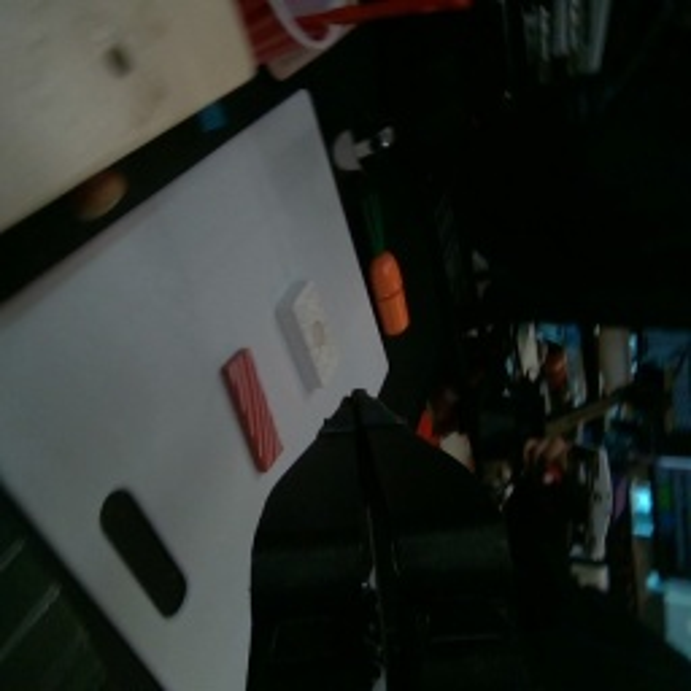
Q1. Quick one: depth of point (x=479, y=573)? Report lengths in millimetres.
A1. 71 mm

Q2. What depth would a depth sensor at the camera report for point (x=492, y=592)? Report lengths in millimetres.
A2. 71 mm

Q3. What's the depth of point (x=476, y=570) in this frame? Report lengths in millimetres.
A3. 71 mm

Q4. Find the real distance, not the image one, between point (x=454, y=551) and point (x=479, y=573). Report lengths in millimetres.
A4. 5 mm

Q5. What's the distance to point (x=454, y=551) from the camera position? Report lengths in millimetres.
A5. 71 mm

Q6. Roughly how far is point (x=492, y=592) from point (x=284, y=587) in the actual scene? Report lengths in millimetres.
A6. 35 mm

